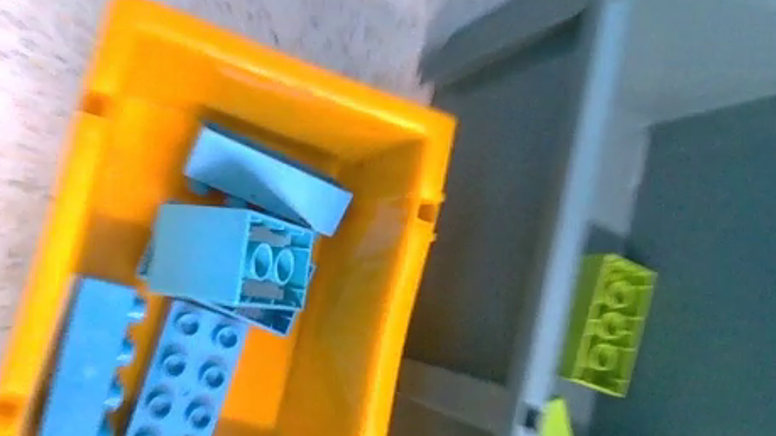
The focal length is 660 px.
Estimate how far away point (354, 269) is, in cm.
24.8
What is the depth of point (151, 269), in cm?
23.2
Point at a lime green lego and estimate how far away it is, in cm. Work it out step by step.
Location: (612, 301)
Opposite edges: (590, 385), (622, 258)
Apparent size = √((622 − 590)² + (385 − 258)²) = 131 px
True size ≈ 6.5 cm
Distance from the camera = focal length × true size ÷ apparent size = 660 × 6.5 ÷ 131 = 32.7 cm
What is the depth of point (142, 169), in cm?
26.4
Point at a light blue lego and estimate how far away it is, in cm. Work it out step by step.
Location: (200, 343)
Opposite edges: (146, 378), (222, 404)
Apparent size = √((222 − 146)² + (404 − 378)²) = 80 px
True size ≈ 3.1 cm
Distance from the camera = focal length × true size ÷ apparent size = 660 × 3.1 ÷ 80 = 25.6 cm
